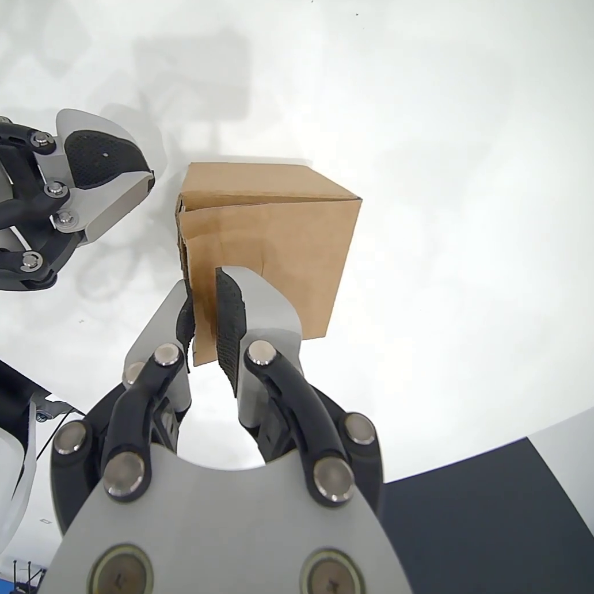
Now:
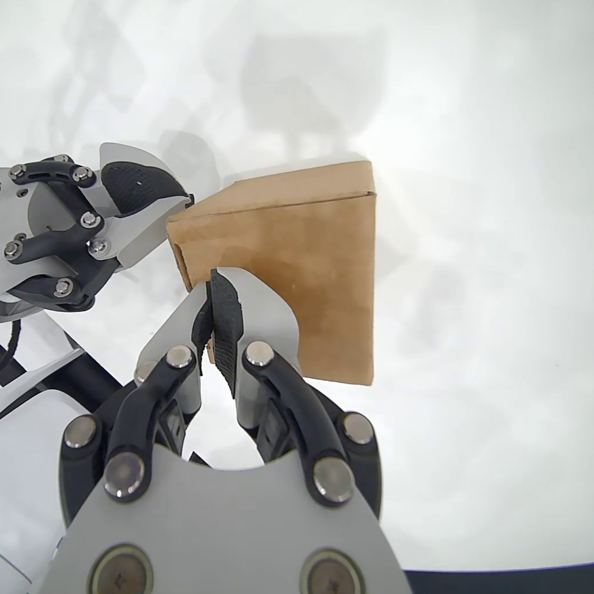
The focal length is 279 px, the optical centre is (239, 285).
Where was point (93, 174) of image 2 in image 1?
[54, 141]
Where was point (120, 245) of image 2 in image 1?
[88, 218]
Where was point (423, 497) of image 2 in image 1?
hidden
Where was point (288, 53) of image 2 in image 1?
[238, 50]
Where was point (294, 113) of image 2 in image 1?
[241, 104]
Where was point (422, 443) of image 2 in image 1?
[335, 383]
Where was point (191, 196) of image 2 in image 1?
[152, 172]
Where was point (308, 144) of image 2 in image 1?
[252, 134]
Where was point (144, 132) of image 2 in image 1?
[82, 102]
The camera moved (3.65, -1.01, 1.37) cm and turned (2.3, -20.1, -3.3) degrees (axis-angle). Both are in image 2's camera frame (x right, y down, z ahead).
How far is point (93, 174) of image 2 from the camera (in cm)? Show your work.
Same point in image 1: (54, 141)
Lens distortion: too large to triangulate
Depth by eye ≈ 13.0 cm
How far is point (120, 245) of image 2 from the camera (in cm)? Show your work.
Same point in image 1: (88, 218)
Lens distortion: small
Corrected for the turn = (88, 218) rotated by (-2.3, 20.1, 3.3) degrees = (202, 232)
Shift in x = 202 - 120 = 82 px
Pixels from centre = 202 - 239 = -37 px
Depth = (focal length * move right - pixels from centre * move ahead) / shift = (279 * 3.65 - (-37) * 1.37) / 82 = (1018.35 - (-50.69)) / 82 = 1069.04 / 82 = 13.0 cm
